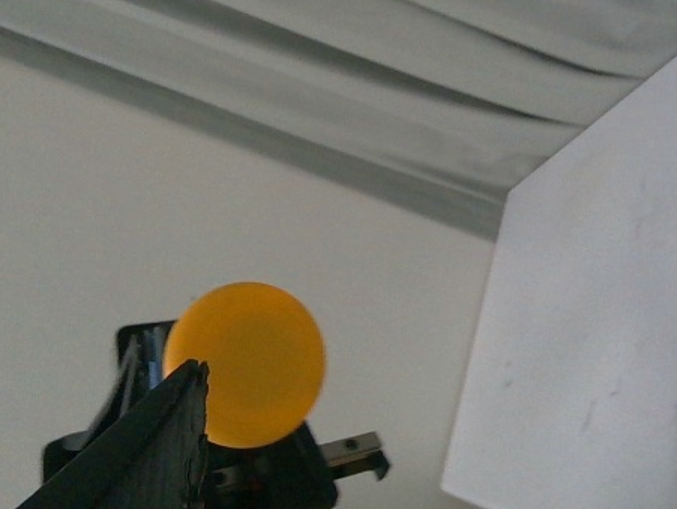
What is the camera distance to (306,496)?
24.3cm

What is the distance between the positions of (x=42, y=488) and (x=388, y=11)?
1.944ft

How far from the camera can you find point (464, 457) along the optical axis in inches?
31.62

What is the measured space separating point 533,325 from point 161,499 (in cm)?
68.9

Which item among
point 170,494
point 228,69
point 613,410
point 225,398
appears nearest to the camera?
point 170,494

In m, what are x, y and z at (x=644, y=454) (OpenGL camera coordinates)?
(0.238, -0.156, -0.454)

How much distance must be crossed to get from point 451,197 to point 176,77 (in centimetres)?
45.6

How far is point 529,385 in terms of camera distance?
0.689 metres

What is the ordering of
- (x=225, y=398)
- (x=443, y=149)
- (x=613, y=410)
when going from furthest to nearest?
1. (x=443, y=149)
2. (x=613, y=410)
3. (x=225, y=398)

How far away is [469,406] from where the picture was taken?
84.6 cm

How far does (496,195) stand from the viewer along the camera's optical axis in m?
0.967

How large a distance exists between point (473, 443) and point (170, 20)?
0.655 m

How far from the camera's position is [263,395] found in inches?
5.60

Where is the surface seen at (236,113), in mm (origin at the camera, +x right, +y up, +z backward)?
(-155, 217, -919)

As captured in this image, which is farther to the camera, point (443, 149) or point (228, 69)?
point (443, 149)

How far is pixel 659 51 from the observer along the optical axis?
57.1 centimetres

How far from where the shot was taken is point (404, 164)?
93.8cm

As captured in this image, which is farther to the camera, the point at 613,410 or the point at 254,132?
the point at 254,132

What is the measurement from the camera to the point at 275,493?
24.2cm

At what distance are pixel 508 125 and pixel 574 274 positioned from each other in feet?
0.720

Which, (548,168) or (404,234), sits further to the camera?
(404,234)

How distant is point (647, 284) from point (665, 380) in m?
0.098

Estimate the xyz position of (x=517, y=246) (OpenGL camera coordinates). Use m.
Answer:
(0.257, 0.011, -0.846)
